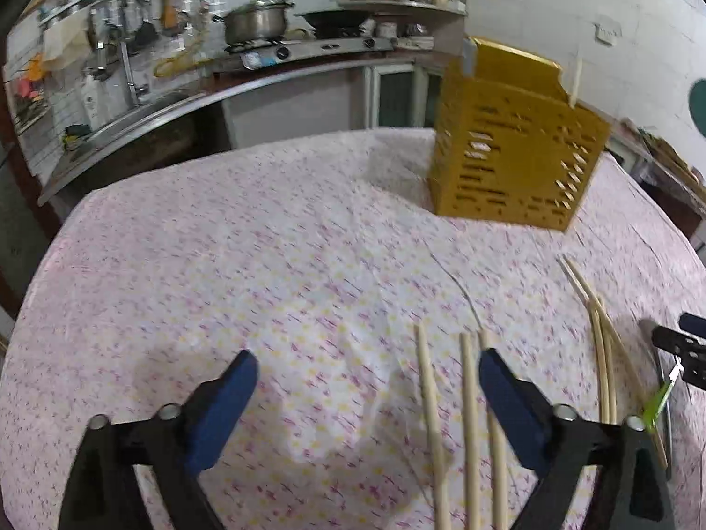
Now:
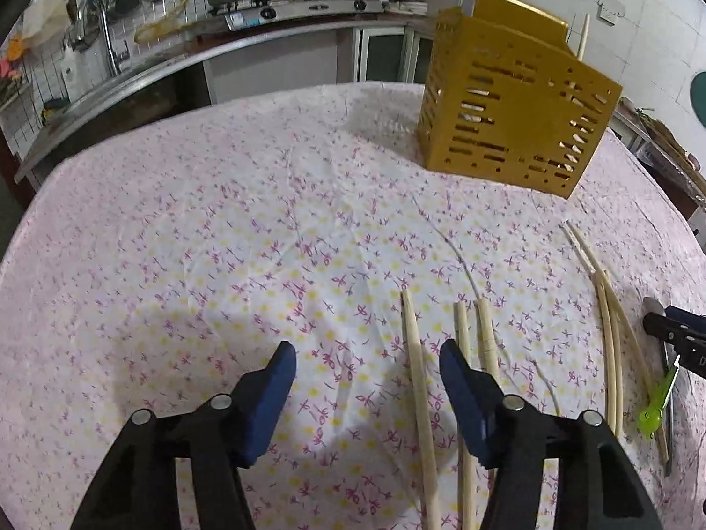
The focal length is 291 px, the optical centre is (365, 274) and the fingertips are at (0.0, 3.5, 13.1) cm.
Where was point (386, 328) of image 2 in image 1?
[403, 355]
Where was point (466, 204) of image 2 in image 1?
[471, 246]
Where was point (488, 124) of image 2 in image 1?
[489, 172]
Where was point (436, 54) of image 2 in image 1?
[444, 104]
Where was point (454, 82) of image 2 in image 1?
[458, 136]
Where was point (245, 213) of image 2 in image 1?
[280, 257]
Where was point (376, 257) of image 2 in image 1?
[394, 296]
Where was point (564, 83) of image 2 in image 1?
[557, 129]
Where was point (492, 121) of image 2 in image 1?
[493, 169]
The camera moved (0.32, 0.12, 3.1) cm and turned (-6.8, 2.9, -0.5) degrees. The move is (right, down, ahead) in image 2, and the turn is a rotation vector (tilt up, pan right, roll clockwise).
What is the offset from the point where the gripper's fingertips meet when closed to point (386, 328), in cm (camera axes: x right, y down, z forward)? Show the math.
Match in image 1: (403, 355)
Lens distortion: small
Corrected for the turn = (403, 355) rotated by (6.8, -2.9, 0.5) degrees = (387, 319)
Parallax in y = 319 - 328 = -9 px, too small to triangulate
Estimated depth ≈ 14.2 cm
Right of the camera = (x - centre x) × depth / focal length = (386 - 365) × 14.2 / 291 = 1.0 cm
Down from the camera = (y - centre y) × depth / focal length = (328 - 274) × 14.2 / 291 = 2.6 cm
From the fingertips = (right, down, depth) - fingertips = (1.0, 2.6, 14.2) - (0.0, 3.5, 13.1) = (1.0, -0.9, 1.1) cm
Between the fingers? maybe
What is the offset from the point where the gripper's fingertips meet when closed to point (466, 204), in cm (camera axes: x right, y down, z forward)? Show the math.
Match in image 1: (471, 246)
Lens distortion: small
Corrected for the turn = (471, 246) rotated by (6.8, -2.9, 0.5) degrees = (457, 212)
Parallax in x = 457 - 466 = -9 px, too small to triangulate
Estimated depth ≈ 20.0 cm
Right of the camera ≈ 7.4 cm
Down from the camera ≈ -5.1 cm
From the fingertips = (right, down, depth) - fingertips = (7.4, -5.1, 20.0) - (0.0, 3.5, 13.1) = (7.4, -8.6, 6.9) cm
Between the fingers? no
